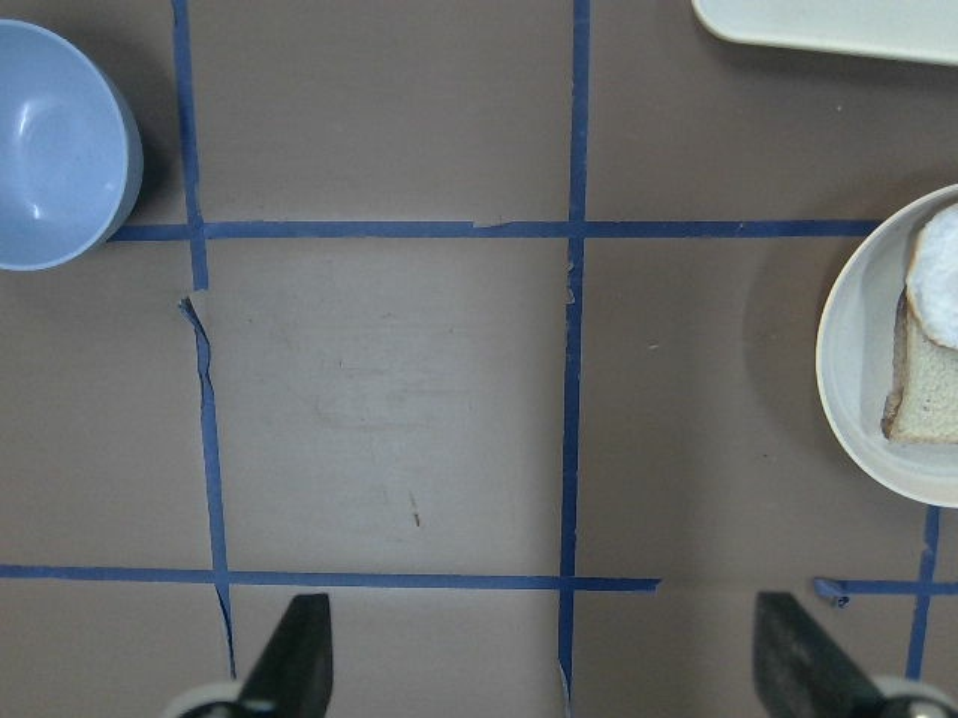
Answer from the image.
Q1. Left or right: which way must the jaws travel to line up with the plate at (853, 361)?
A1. right

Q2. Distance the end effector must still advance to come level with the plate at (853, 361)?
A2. 28 cm

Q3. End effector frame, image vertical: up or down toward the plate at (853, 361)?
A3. up

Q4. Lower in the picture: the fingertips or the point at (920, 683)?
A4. the point at (920, 683)

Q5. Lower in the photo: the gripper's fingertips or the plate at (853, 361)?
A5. the gripper's fingertips

